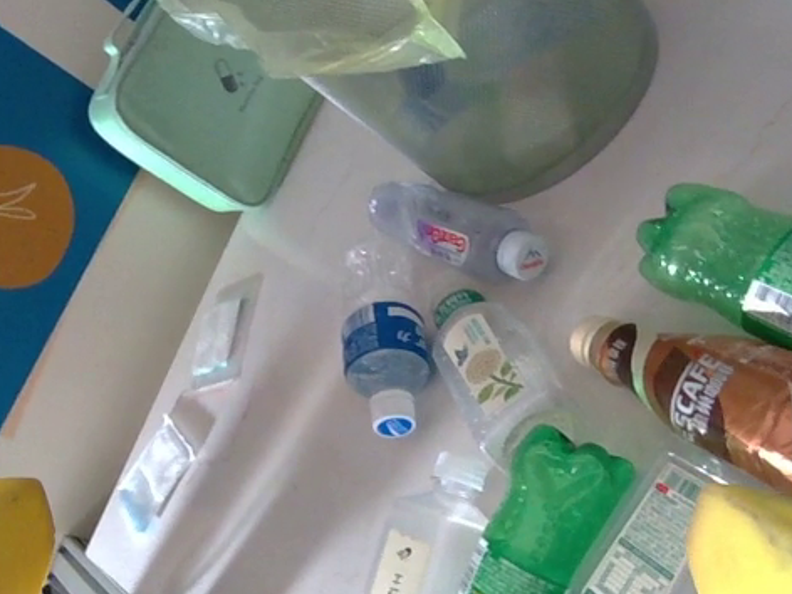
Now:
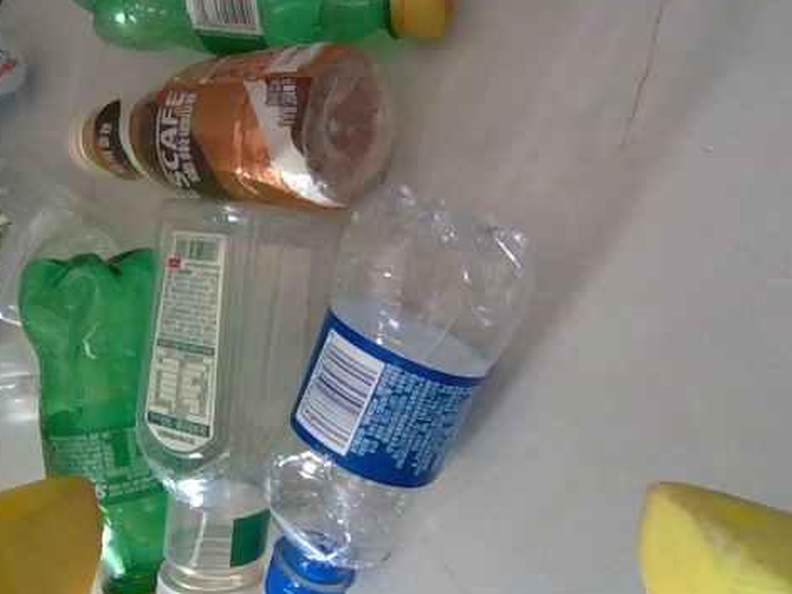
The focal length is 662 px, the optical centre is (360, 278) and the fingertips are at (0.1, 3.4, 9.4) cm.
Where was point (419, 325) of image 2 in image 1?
out of view
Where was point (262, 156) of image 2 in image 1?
[787, 450]
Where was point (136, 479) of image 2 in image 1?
out of view
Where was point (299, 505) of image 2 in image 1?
out of view
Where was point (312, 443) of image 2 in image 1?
out of view
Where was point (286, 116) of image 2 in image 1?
out of view
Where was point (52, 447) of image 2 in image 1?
[499, 567]
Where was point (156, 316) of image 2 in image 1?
[627, 519]
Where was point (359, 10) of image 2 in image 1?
out of view
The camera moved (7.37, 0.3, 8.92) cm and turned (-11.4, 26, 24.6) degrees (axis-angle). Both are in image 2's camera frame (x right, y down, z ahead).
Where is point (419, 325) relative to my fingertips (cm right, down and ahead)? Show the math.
Same point in image 1: out of view, so can't triangulate
Estimated depth ≈ 19.6 cm
Right of the camera = (x - centre x) × depth / focal length = (419 - 360) × 19.6 / 662 = 1.7 cm
Down from the camera = (y - centre y) × depth / focal length = (325 - 278) × 19.6 / 662 = 1.4 cm
Offset = (right, down, depth) - fingertips = (1.7, 1.4, 19.6) - (0.1, 3.4, 9.4) = (1.6, -2.0, 10.2) cm
Between the fingers? no
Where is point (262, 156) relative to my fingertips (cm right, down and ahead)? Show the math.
Same point in image 1: (787, 450)
Lens distortion: small
Without the rotation = (787, 450) rotated by (11.4, -26, -24.6) degrees = (444, 198)
Disparity in x = 444 - 262 = 182 px
Pixels from centre = 444 - 360 = 84 px
Depth = (focal length × move right - pixels from centre × move ahead) / disparity = (662 × 7.37 - 84 × 8.92) / 182 = (4878.94 - 749.28) / 182 = 4129.66 / 182 = 22.7 cm
Right of the camera = (x - centre x) × depth / focal length = (262 - 360) × 22.7 / 662 = -3.4 cm
Down from the camera = (y - centre y) × depth / focal length = (156 - 278) × 22.7 / 662 = -4.2 cm
Offset = (right, down, depth) - fingertips = (-3.4, -4.2, 22.7) - (0.1, 3.4, 9.4) = (-3.5, -7.6, 13.3) cm
Between the fingers? no
